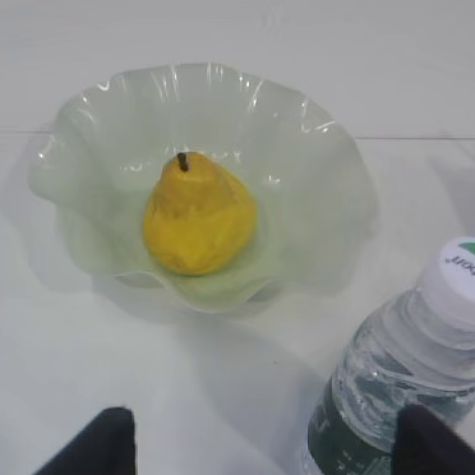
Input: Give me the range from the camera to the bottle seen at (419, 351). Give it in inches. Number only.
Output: 9.5
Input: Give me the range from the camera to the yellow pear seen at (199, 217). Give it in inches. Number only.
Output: 14.6
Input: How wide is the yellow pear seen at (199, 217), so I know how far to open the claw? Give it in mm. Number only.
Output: 67
